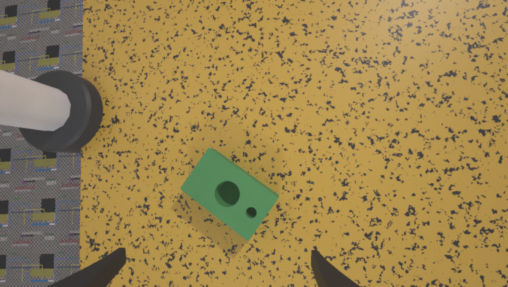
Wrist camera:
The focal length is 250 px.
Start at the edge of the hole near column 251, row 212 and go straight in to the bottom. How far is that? about 0.014 meters
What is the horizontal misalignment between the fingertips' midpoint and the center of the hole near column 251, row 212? about 0.002 meters
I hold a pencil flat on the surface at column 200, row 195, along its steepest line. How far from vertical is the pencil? about 90 degrees
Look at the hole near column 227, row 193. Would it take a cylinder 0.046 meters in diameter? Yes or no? no
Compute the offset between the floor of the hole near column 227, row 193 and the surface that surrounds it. about 0.019 meters
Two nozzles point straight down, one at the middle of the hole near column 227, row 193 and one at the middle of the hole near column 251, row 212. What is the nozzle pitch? about 0.028 meters
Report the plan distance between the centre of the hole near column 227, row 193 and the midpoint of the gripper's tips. about 0.028 meters
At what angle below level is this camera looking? about 81 degrees
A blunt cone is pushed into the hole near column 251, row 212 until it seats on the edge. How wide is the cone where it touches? about 0.010 meters
